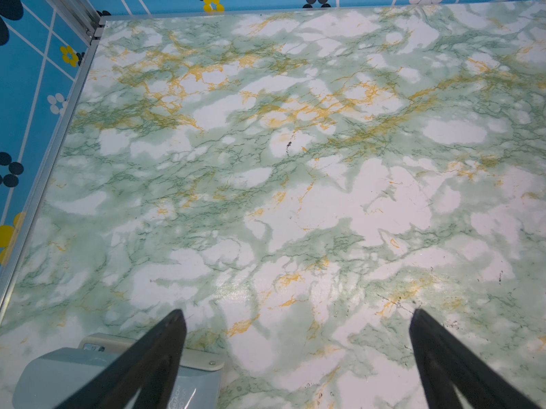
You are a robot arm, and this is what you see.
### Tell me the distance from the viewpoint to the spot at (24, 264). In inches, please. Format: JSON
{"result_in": 11.9}

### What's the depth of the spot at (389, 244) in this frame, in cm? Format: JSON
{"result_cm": 25.7}

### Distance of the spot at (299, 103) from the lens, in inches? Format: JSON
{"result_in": 12.8}

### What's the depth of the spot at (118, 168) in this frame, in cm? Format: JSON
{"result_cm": 32.5}

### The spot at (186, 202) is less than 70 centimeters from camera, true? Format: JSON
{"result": true}

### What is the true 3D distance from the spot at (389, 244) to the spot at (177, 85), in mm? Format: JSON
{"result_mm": 368}

